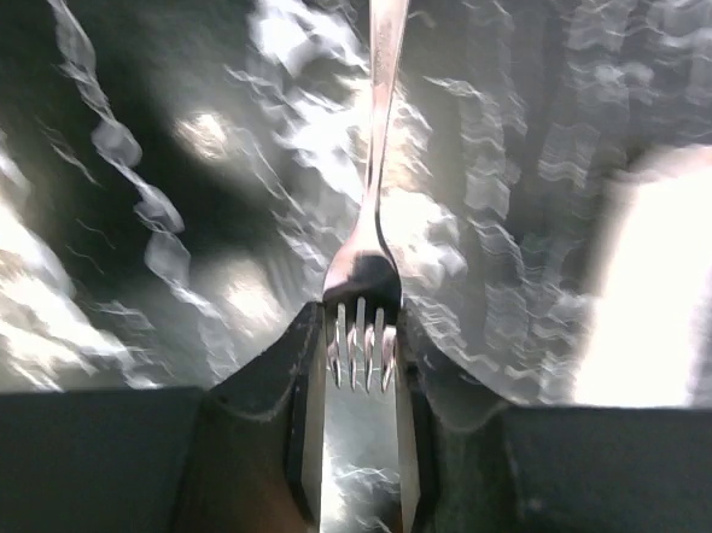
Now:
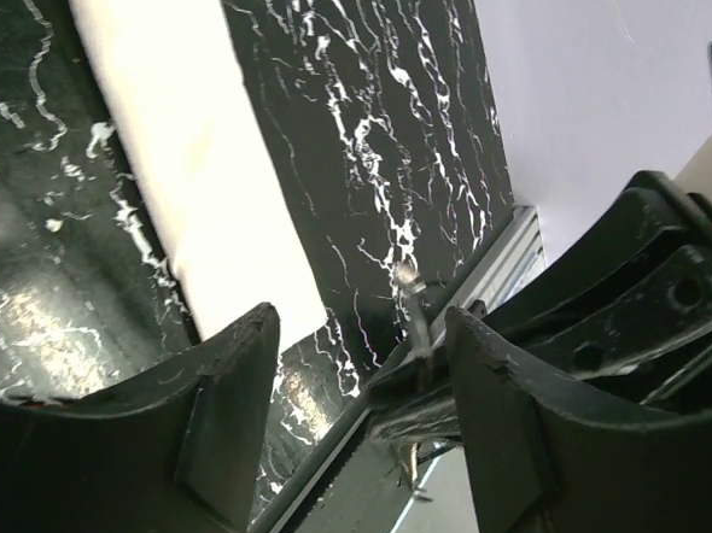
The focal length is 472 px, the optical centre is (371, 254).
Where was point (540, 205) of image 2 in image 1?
out of view
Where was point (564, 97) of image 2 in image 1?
out of view
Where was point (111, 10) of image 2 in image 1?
[649, 225]
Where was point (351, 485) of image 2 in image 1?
out of view
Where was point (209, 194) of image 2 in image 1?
[621, 364]
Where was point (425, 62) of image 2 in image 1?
out of view
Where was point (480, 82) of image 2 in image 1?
out of view
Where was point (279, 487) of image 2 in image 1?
out of view
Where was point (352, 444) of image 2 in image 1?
out of view
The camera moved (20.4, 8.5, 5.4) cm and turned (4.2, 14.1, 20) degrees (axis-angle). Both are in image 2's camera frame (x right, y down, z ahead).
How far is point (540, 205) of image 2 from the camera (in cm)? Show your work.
In image 1: out of view, so can't triangulate
Depth by eye ≈ 71.7 cm
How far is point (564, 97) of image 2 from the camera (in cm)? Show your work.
In image 1: out of view, so can't triangulate
Depth by eye ≈ 59.4 cm
